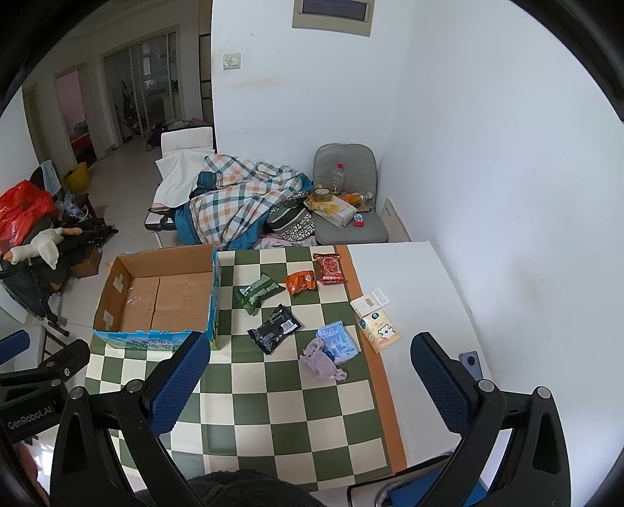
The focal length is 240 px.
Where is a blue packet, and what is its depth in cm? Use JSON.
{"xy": [341, 345], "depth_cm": 53.4}
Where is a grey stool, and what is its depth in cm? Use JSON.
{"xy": [358, 159], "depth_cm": 128.6}
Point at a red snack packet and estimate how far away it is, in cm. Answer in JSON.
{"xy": [330, 268], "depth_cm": 68.2}
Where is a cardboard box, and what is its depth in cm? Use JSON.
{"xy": [161, 295], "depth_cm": 59.5}
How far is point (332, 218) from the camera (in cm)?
126.8
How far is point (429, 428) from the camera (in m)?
0.432
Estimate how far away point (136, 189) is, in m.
2.169
